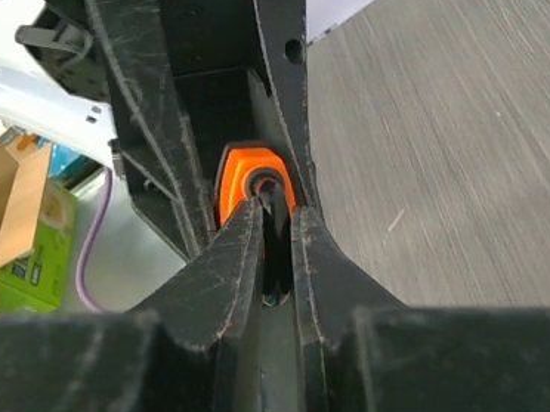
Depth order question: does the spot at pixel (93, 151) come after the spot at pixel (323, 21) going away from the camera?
No.
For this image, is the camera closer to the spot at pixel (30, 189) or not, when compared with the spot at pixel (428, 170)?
No.
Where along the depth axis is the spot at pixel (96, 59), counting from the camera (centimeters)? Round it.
32 centimeters.
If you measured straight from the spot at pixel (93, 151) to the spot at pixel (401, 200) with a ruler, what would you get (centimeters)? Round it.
27 centimeters.
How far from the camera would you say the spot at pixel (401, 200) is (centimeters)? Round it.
51 centimeters.
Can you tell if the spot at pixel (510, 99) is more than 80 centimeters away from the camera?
No.
